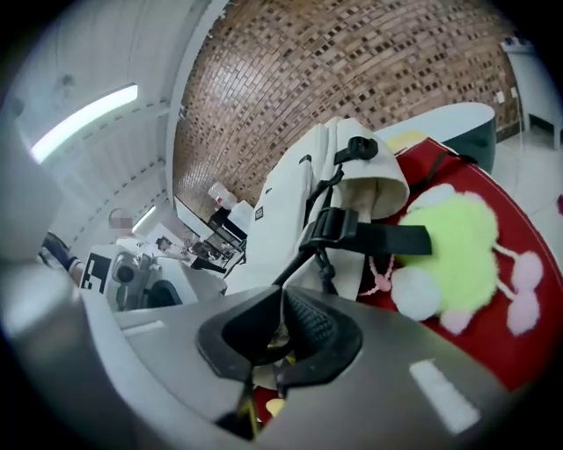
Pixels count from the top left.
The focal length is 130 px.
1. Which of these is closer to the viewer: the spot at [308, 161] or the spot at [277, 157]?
The spot at [308, 161]
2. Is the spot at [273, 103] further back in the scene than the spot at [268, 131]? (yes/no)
No
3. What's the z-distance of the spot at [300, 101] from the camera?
Approx. 0.879 metres
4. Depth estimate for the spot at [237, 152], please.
Approx. 1.472 metres
